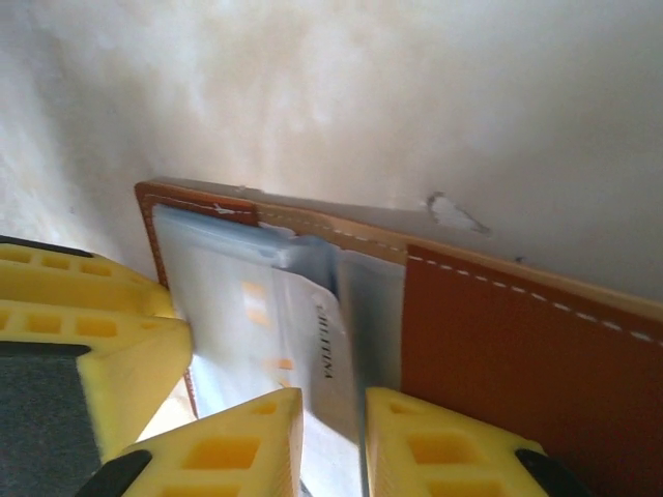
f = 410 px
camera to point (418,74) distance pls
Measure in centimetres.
6.8 cm

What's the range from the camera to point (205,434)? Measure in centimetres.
7.0 cm

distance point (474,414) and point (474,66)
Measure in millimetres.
61 mm

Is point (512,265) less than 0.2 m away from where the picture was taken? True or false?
true

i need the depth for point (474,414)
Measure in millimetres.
76 mm

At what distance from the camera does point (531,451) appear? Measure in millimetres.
63 mm

